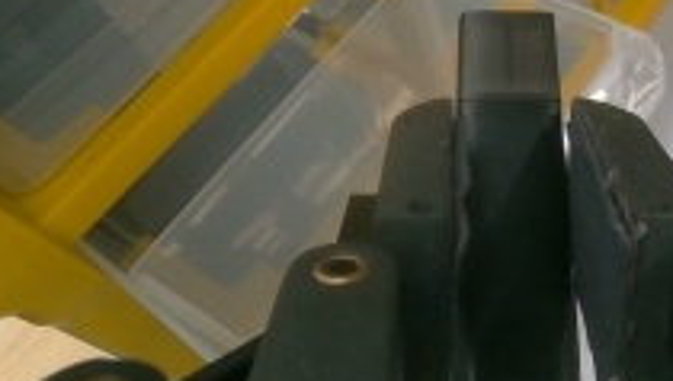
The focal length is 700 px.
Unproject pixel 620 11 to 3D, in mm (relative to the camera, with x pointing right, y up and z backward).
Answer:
(162, 102, -371)

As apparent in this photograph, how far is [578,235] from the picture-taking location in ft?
0.282

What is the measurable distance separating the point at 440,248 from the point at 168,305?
0.376 ft

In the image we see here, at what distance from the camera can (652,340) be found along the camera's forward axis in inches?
2.87

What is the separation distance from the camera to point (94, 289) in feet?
0.586

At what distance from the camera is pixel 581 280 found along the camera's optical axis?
0.085m

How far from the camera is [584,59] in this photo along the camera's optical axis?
6.42 inches

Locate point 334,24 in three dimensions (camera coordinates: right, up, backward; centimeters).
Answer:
(0.0, 5.1, -21.2)

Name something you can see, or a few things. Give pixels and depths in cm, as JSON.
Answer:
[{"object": "small black block", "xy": [504, 75], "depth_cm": 9.0}]

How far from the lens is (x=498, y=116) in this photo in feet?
0.291

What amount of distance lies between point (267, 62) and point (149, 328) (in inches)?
3.08

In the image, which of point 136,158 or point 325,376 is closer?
point 325,376

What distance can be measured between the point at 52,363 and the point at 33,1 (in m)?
0.331

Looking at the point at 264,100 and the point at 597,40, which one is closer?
the point at 597,40

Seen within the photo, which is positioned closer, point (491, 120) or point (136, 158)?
point (491, 120)

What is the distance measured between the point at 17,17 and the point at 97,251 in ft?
0.189

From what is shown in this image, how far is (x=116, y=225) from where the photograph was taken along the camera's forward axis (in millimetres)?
186

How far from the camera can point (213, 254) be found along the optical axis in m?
0.194
